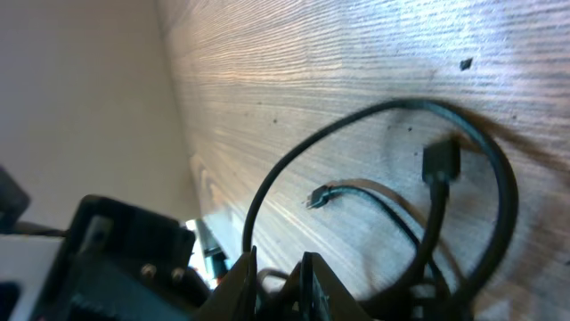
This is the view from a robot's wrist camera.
Question: Suppose the dark stain @ (466,62) and the connector @ (317,200) were aligned directly in front of the lens, one behind the other. Which would be hidden, the dark stain @ (466,62) or the connector @ (317,200)?
A: the dark stain
B: the connector
Answer: B

Question: After a pan to centre the dark stain @ (466,62) that stops halfway, on which side of centre does the dark stain @ (466,62) remain, left or right?
A: left
B: right
Answer: B

Question: If a sideways scanning beam hits the connector @ (317,200) after the dark stain @ (466,62), is it travelling toward the right or left?
A: right
B: left
Answer: B

Question: If the lens is focused on the connector @ (317,200), should I tell the photographer to turn the focus nearer or farther to sharpen the dark stain @ (466,62)?
A: farther
B: nearer
Answer: B

